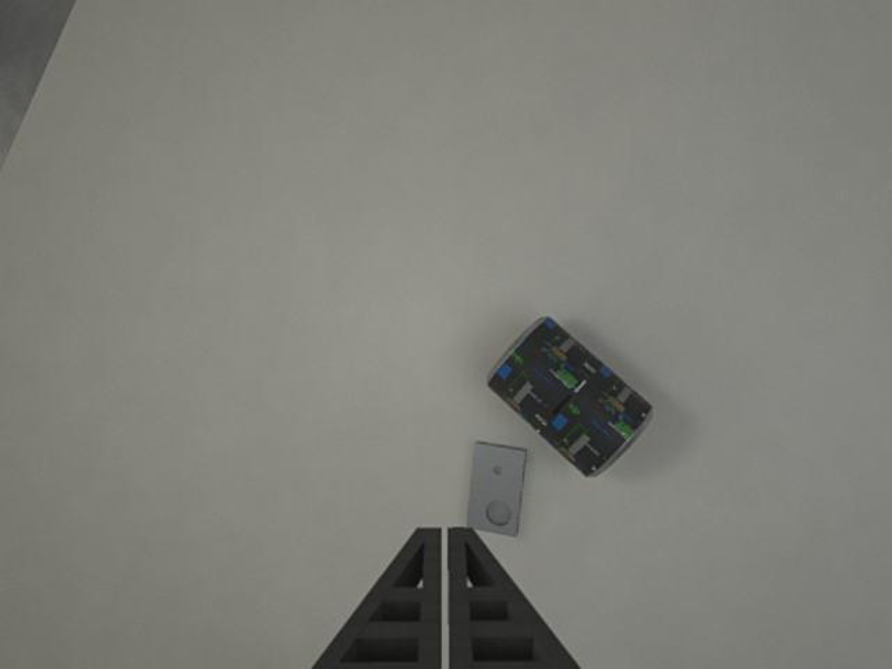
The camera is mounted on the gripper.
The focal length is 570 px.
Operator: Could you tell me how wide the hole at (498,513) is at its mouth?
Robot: 2.2 centimeters
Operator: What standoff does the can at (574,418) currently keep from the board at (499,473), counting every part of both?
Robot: 3.0 centimeters
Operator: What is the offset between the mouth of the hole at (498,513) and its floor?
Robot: 0.7 centimeters
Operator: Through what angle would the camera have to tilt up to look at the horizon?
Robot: 75°
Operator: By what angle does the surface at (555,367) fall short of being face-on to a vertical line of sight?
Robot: 21°
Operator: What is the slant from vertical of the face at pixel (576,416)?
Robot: 85°
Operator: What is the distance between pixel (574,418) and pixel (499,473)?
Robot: 11.0 centimeters
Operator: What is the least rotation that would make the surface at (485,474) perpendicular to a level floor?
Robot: 89°
